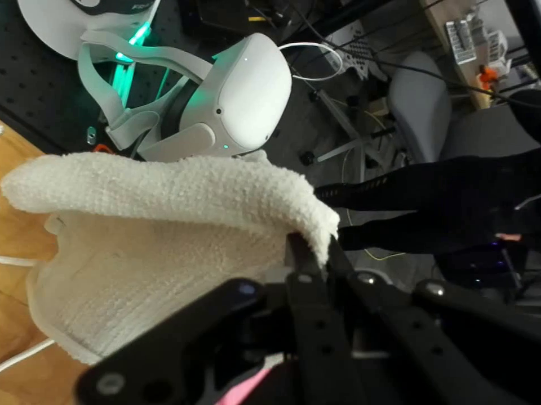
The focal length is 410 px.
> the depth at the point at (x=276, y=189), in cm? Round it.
Approximately 17cm.
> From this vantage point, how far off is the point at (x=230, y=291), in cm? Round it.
12cm from the camera.
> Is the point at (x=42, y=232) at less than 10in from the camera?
No.
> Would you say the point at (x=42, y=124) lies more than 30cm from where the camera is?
Yes.
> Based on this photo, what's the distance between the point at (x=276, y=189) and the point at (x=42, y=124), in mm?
About 555mm, straight-line.
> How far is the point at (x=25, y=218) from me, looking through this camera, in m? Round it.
Close to 0.41m.
